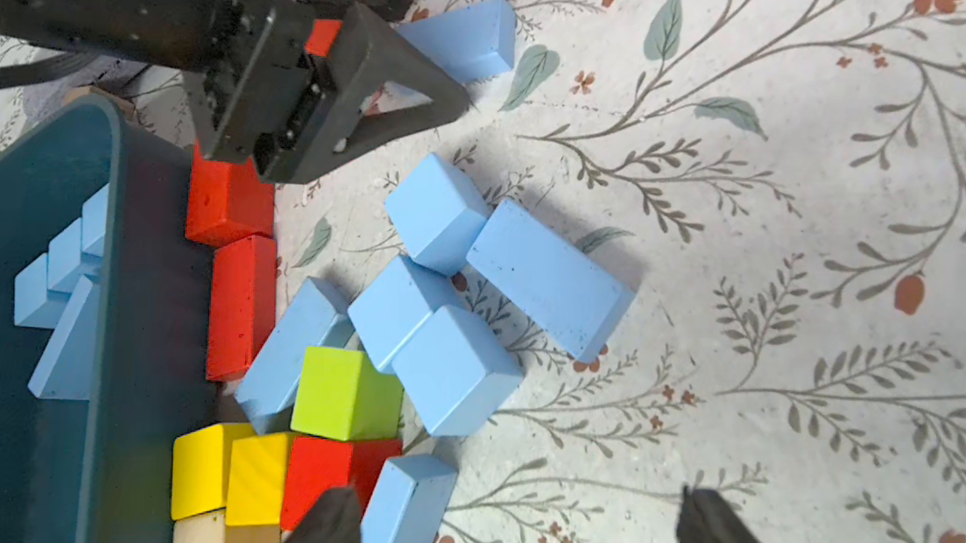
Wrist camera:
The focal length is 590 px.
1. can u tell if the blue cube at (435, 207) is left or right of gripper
Left.
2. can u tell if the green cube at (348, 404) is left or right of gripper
Left.
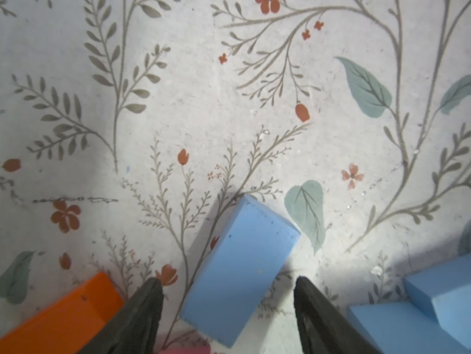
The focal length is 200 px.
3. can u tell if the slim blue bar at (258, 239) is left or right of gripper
Right.
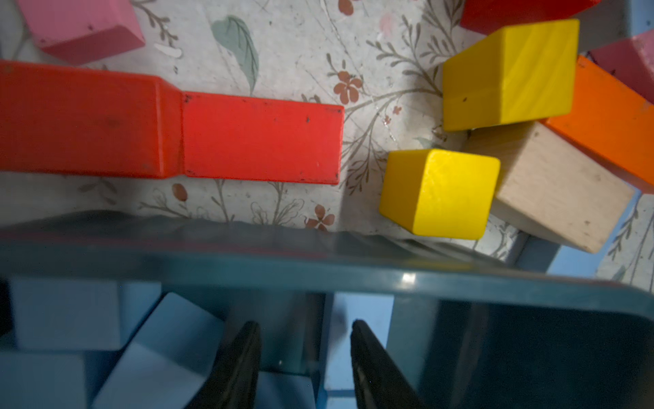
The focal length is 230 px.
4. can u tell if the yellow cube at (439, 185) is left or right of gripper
Right.
